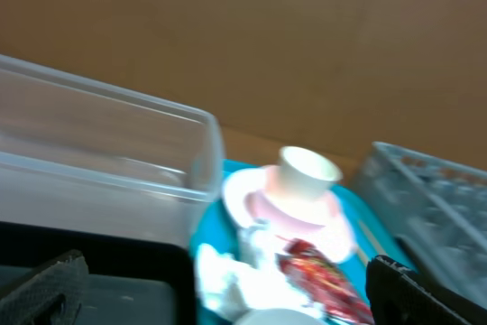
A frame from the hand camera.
The red wrapper sits 12.0 inches from the camera.
The sideways correction needed to align the end effector with the red wrapper is 3.5 inches to the right.
From the hand camera's perspective, the red wrapper is offset from the gripper centerline by 6.4 inches down.
